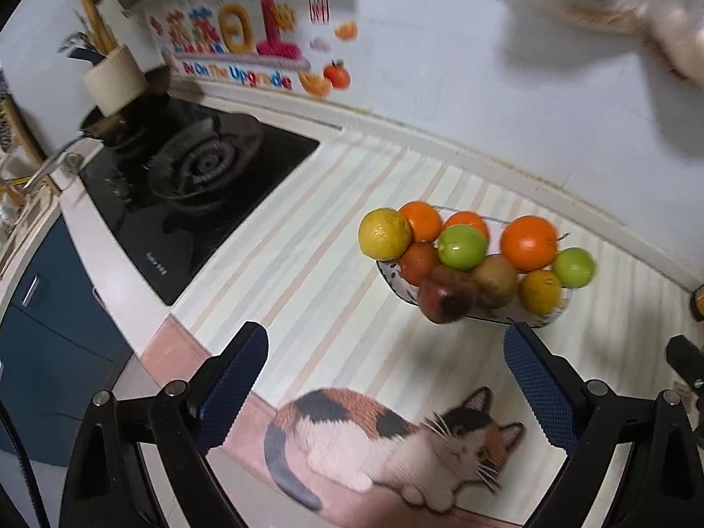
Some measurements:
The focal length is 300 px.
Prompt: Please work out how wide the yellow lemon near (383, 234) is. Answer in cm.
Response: Approximately 6.2 centimeters.

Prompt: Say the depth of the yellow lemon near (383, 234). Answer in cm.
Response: About 34.3 centimeters.

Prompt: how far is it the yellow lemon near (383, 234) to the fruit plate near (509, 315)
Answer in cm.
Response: Close to 19.3 centimeters.

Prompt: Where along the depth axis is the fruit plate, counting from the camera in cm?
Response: Close to 35.8 centimeters.

